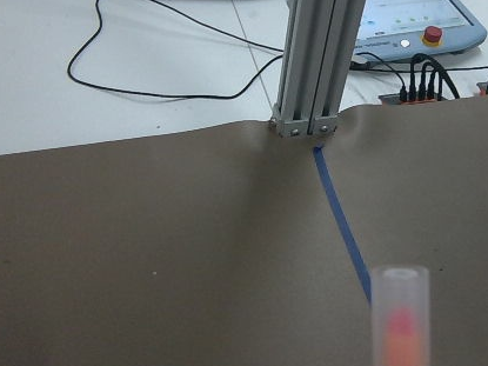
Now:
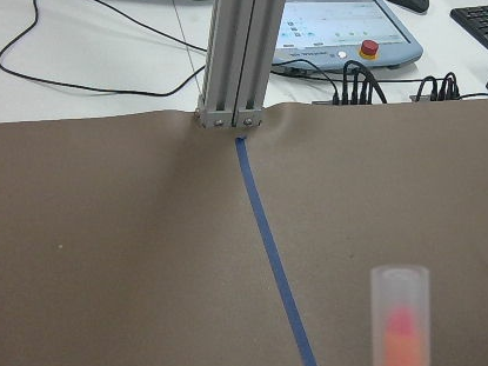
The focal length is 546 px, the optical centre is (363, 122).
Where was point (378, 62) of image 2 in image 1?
[442, 49]
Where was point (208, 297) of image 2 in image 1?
[304, 319]
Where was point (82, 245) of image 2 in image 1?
[177, 270]
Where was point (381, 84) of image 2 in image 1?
[450, 73]
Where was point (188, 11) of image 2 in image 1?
[246, 5]
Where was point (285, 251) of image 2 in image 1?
[374, 266]
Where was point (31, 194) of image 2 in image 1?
[122, 219]
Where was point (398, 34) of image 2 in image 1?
[459, 16]
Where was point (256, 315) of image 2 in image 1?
[353, 337]
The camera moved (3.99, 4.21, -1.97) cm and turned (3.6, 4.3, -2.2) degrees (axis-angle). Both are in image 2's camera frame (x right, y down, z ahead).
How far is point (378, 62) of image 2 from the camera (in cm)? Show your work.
Same point in image 1: (442, 49)
Lens distortion: small
With the camera's turn undone = (442, 49) rotated by (-3.6, -4.3, 2.2) degrees = (402, 86)
Disparity in x = 402 - 378 = 24 px
Pixels from centre = 402 - 363 = 39 px
Depth = (focal length * move right - pixels from centre * move ahead) / disparity = (546 * 3.99 - 39 * (-1.97)) / 24 = (2178.54 - (-76.83)) / 24 = 2255.37 / 24 = 94.0 cm
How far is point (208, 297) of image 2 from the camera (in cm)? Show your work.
Same point in image 1: (304, 319)
Lens distortion: small
With the camera's turn undone = (304, 319) rotated by (-3.6, -4.3, 2.2) degrees = (252, 358)
Disparity in y = 358 - 297 = 61 px
Pixels from centre = 358 - 122 = 236 px
Depth = (focal length * move down - pixels from centre * move ahead) / disparity = (546 * 4.21 - 236 * (-1.97)) / 61 = (2298.66 - (-464.92)) / 61 = 2763.58 / 61 = 45.3 cm
